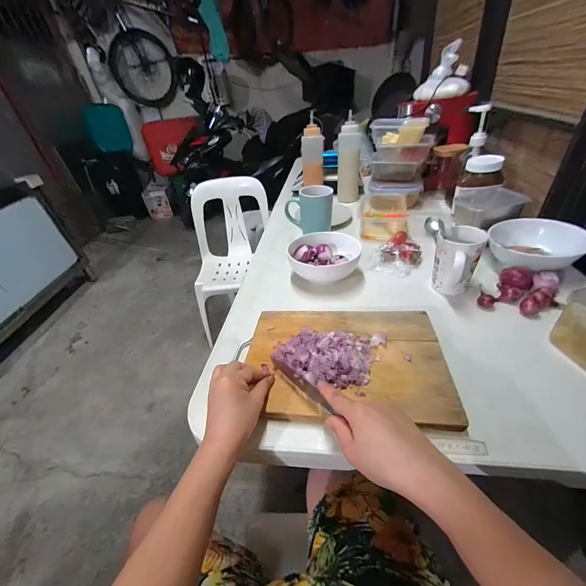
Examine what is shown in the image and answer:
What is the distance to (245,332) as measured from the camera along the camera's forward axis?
0.53 metres

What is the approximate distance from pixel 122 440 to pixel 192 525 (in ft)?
3.56

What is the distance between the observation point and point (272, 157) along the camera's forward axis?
2625mm

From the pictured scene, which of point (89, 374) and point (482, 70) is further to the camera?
point (89, 374)

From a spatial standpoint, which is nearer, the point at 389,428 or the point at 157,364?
the point at 389,428

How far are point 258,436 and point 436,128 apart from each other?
3.571 ft

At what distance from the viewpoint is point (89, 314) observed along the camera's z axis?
1720 millimetres

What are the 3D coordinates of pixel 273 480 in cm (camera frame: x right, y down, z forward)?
(-7.2, 67.8, 96.1)

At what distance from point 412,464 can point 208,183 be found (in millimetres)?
1405

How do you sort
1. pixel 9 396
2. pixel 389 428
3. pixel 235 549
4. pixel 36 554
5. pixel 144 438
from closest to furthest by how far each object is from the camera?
pixel 389 428 < pixel 235 549 < pixel 36 554 < pixel 144 438 < pixel 9 396

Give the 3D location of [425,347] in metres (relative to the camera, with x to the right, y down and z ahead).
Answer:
(0.210, 0.088, 0.427)

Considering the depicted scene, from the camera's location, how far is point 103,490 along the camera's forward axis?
3.064 feet

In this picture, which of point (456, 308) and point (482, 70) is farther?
point (482, 70)

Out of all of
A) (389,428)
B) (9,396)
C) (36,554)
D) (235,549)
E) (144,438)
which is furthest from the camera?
(9,396)

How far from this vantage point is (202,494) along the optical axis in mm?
282

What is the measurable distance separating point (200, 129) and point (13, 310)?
5.919 ft

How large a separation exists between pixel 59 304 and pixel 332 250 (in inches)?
79.86

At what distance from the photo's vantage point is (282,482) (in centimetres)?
95.2

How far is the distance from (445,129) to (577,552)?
1261 mm

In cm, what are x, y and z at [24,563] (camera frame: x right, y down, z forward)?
(-82.7, 83.4, 81.1)

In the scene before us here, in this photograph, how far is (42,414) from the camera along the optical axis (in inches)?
48.91

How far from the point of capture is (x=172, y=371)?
4.273 feet

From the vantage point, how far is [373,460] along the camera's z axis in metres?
0.25
